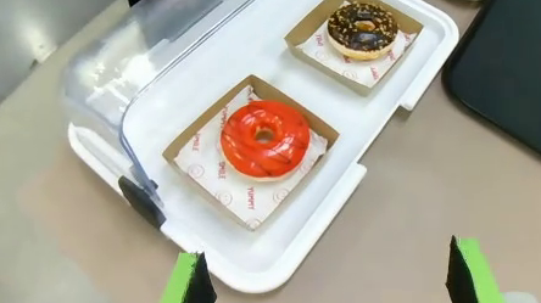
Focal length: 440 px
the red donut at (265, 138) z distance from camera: 471 millimeters
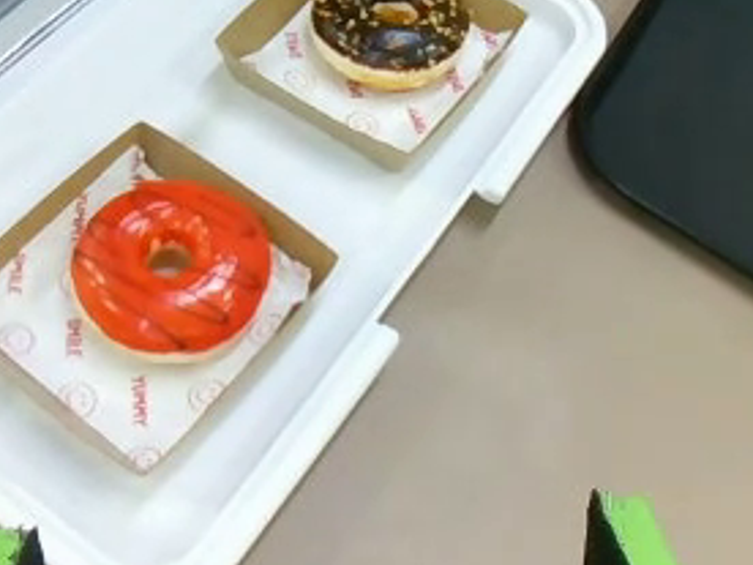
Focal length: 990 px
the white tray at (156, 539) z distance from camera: 418 millimeters
